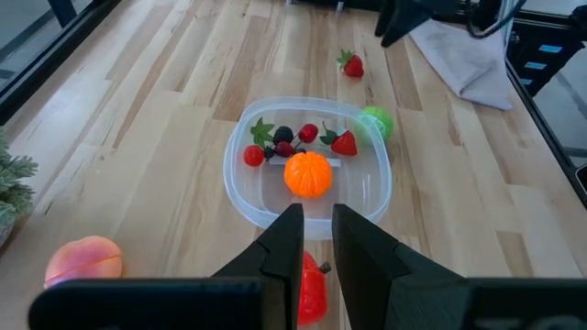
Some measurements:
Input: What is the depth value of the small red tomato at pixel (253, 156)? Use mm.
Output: 343 millimeters
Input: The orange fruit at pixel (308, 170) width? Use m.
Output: 0.050 meters
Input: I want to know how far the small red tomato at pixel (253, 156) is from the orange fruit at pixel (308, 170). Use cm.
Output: 7.0 centimeters
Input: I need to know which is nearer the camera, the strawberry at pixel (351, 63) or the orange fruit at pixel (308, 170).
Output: The orange fruit
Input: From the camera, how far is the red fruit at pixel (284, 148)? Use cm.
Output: 35.4 centimeters
